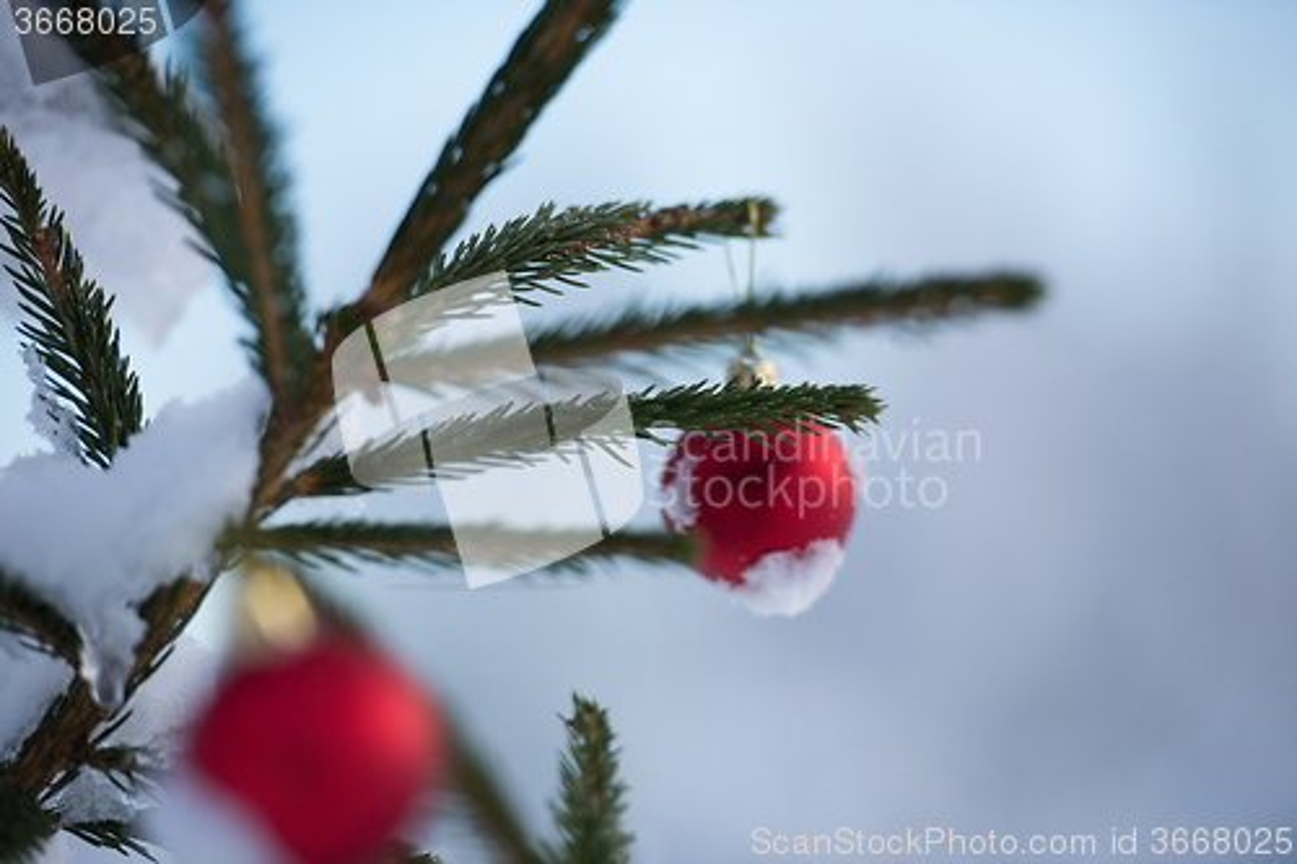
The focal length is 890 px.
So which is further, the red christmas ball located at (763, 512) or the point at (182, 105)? red christmas ball located at (763, 512)
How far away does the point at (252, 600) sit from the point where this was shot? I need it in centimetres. 16.9
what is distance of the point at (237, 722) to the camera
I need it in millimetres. 168
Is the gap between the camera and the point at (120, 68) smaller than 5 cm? No.
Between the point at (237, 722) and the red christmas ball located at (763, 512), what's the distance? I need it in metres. 0.176
